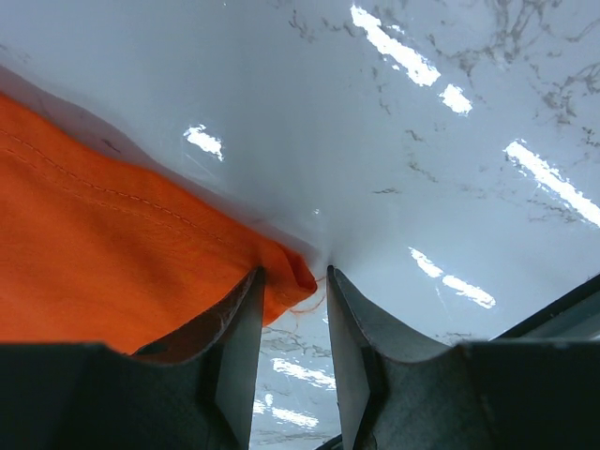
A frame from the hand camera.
Query: left or right to line up w/ the orange cloth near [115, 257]?
Result: Left.
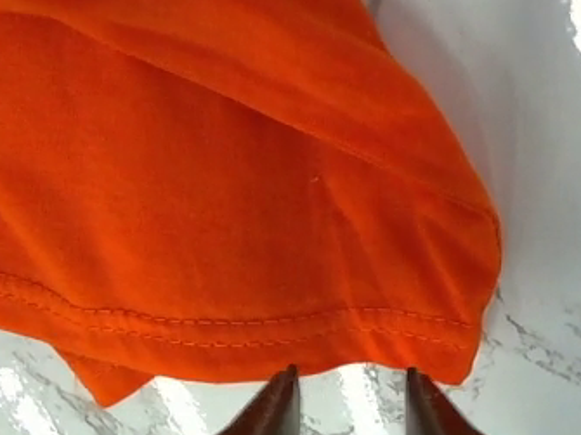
Query: left or right to line up w/ the orange cloth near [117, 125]?
Result: Left.
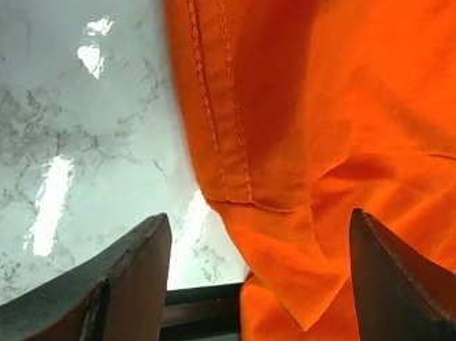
Query: left or right to line up w/ the orange cloth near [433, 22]?
Result: Right.
